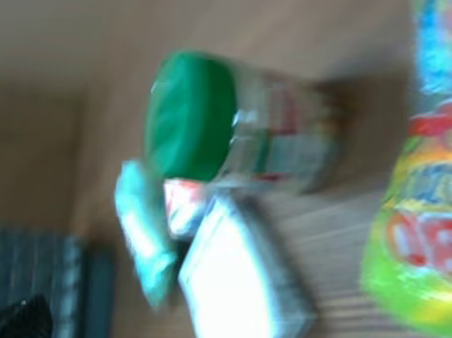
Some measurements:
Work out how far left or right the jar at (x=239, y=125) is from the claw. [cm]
left 1.4 cm
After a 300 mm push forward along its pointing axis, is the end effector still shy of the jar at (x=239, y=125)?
no
